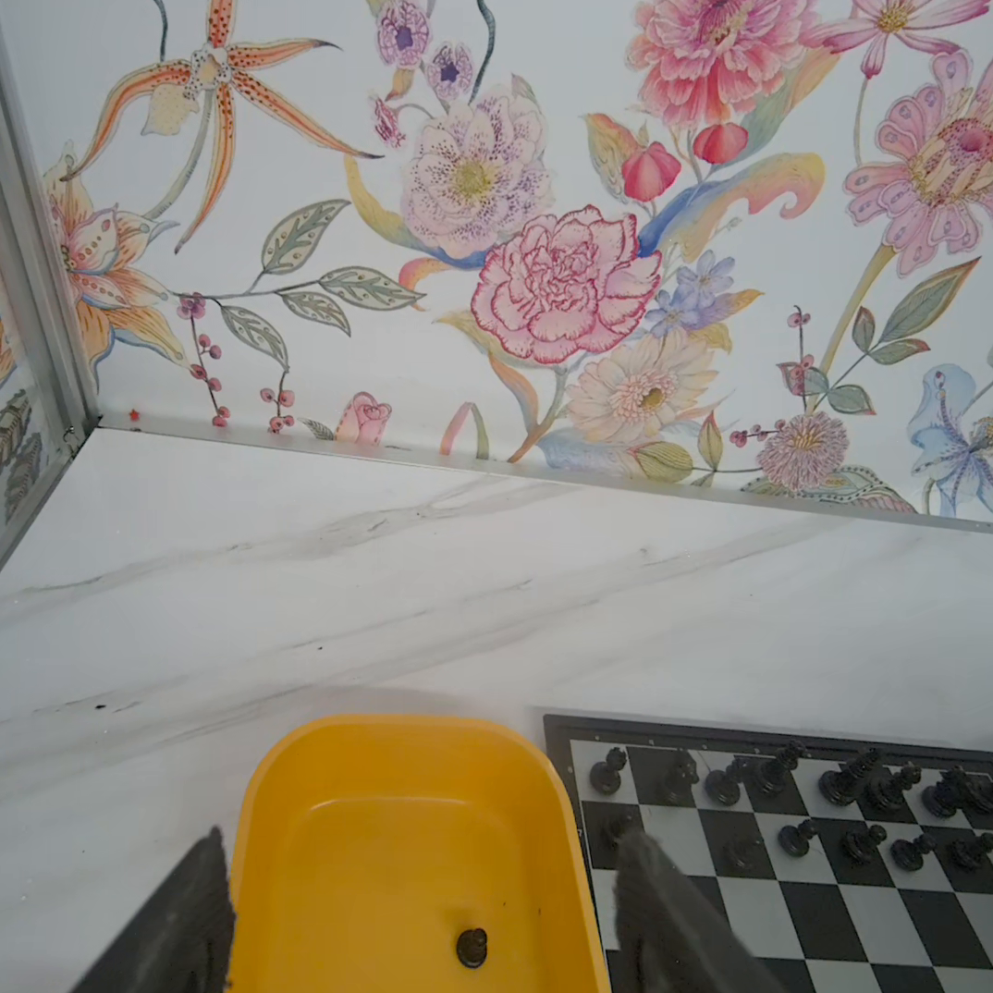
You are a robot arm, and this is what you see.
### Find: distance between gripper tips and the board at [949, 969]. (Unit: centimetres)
about 40.1 cm

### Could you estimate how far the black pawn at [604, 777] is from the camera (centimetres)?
about 37.2 cm

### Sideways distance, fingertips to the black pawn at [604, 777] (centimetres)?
11.0 cm right

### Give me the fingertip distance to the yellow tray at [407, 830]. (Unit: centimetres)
about 28.9 cm

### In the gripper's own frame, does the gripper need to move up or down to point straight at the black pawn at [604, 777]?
down

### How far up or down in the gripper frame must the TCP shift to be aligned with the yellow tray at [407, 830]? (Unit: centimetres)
22.3 cm down

